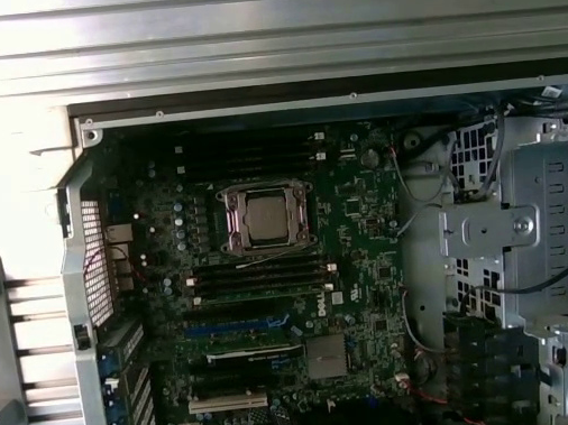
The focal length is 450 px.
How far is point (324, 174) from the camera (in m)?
0.469
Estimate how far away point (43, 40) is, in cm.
45.9
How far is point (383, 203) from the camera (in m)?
0.475
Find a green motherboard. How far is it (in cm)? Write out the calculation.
Position in the image: (260, 264)
Edges: (120, 283), (400, 261)
Size in the image = sqrt((400 - 120)**2 + (283 - 261)**2) = 281 px
Physical size ~ 30.0 cm
Distance = focal length * physical size / size in the image = 450 * 30.0 / 281 = 48.0 cm
